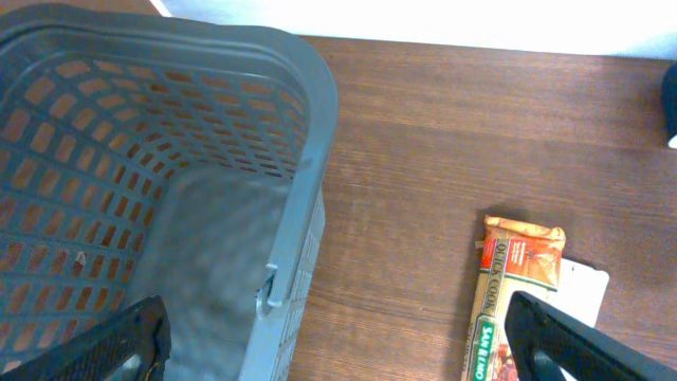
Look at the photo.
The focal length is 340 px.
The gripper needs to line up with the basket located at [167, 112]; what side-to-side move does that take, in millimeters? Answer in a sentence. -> Relative to the jaws, the side-to-side position of the basket located at [167, 112] is 181 mm to the left.
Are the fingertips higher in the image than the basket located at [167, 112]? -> No.
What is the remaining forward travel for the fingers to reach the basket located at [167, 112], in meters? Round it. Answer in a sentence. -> The forward offset of the basket located at [167, 112] from the gripper's fingertips along the tool axis is 0.29 m.
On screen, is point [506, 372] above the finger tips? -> No.
